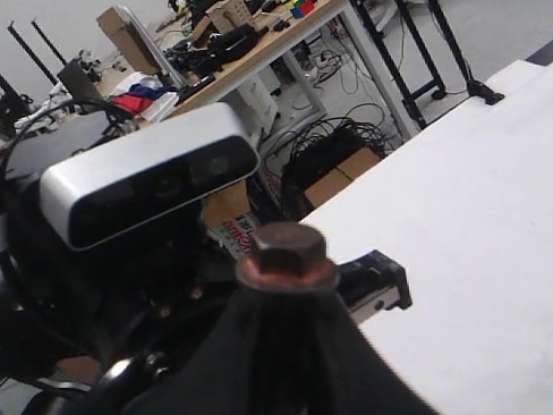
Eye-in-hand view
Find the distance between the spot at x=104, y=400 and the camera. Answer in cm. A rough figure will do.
19 centimetres.
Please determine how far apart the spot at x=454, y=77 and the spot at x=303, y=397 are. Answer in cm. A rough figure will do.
256 centimetres.
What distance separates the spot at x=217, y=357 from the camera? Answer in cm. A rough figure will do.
9 centimetres.
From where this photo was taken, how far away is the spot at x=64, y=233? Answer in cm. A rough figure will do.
18 centimetres.
